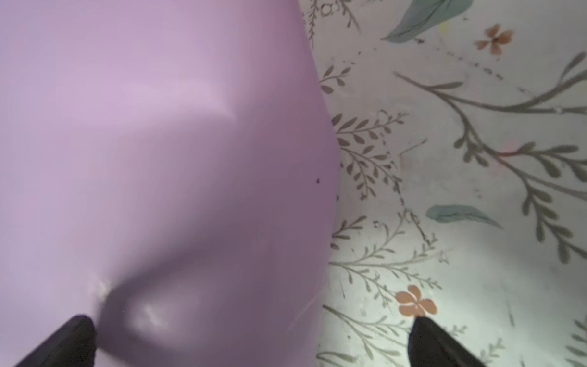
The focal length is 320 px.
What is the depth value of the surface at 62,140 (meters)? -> Estimated at 0.085m.
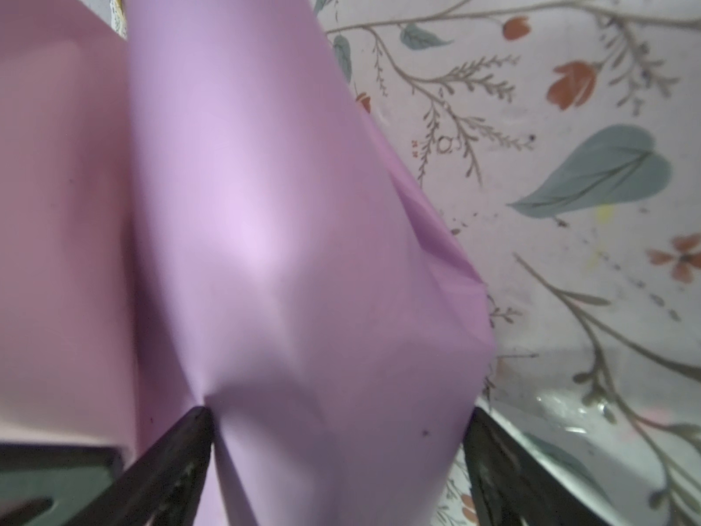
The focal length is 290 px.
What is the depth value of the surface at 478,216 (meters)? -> Estimated at 0.103m.
